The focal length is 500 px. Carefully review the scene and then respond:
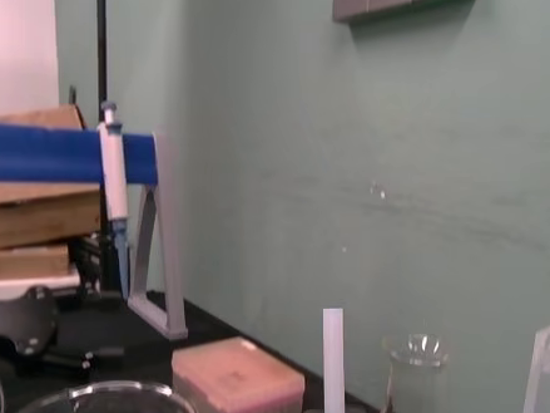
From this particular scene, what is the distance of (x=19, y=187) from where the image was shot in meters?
1.723

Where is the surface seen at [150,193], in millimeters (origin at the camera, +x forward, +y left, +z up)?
(716, 175, 17)

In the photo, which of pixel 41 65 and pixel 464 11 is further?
pixel 41 65

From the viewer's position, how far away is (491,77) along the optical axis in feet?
2.220

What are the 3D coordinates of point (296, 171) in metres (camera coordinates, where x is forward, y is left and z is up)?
(1.030, -0.045, 0.071)

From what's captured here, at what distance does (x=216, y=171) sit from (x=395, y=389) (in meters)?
1.060

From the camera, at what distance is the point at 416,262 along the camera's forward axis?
2.563ft

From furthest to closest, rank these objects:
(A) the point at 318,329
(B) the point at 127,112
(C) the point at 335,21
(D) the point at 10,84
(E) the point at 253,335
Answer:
(D) the point at 10,84 > (B) the point at 127,112 > (E) the point at 253,335 > (A) the point at 318,329 > (C) the point at 335,21

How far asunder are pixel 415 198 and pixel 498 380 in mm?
299

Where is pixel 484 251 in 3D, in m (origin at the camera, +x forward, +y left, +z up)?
(0.683, -0.298, -0.064)

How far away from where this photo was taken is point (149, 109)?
164.2 centimetres

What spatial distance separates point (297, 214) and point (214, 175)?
35.9 cm

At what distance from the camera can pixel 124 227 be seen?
0.639 m

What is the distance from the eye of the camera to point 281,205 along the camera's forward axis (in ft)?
3.521

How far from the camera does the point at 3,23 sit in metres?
2.484

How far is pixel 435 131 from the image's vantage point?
2.467 feet

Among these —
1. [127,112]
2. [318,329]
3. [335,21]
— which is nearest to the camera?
[335,21]

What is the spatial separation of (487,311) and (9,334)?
1.940 feet

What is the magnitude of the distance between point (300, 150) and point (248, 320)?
1.464ft

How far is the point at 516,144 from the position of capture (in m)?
0.645

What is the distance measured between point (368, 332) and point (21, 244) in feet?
4.573

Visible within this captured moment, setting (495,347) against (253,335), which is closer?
(495,347)

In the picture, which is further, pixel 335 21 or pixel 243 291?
pixel 243 291
